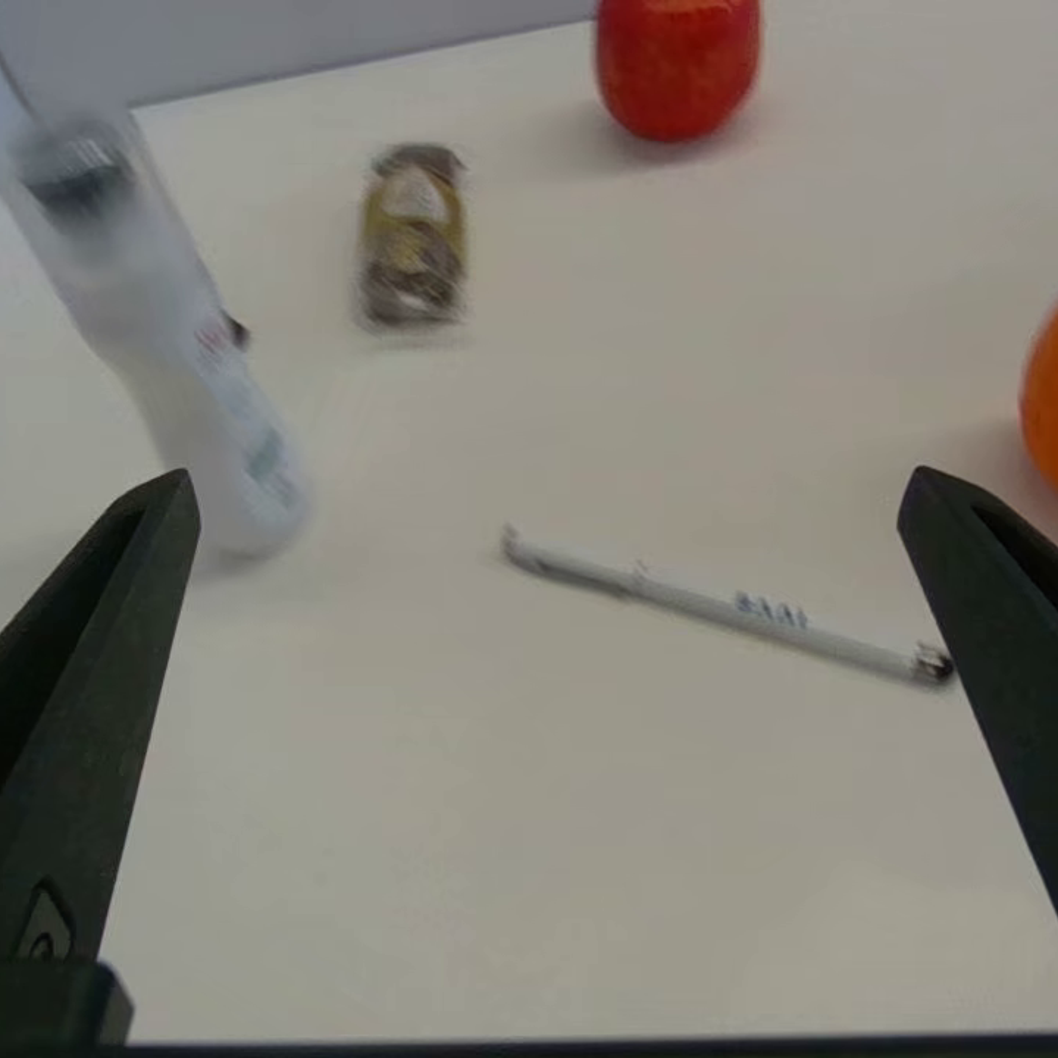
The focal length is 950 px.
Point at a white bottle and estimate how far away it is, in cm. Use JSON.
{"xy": [81, 185], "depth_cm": 23.0}
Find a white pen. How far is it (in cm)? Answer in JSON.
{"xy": [753, 614], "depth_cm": 27.2}
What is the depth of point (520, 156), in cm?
47.3
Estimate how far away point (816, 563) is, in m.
0.287
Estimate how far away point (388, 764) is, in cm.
27.1
